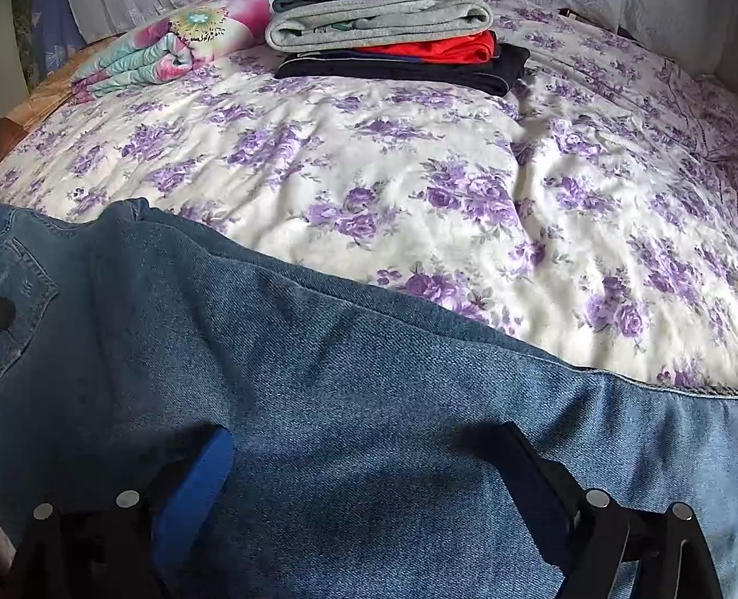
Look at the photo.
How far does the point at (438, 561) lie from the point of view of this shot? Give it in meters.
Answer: Around 0.080 m
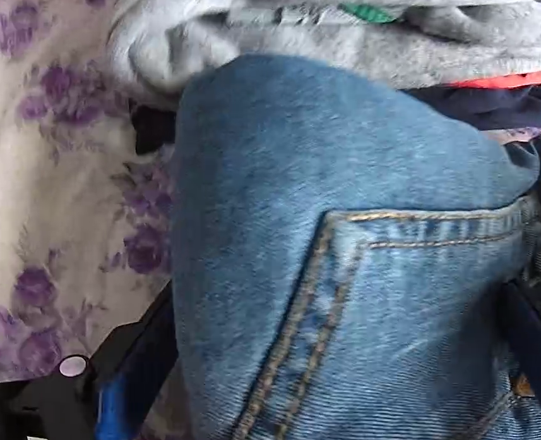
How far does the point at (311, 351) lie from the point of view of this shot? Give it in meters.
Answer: Around 0.074 m
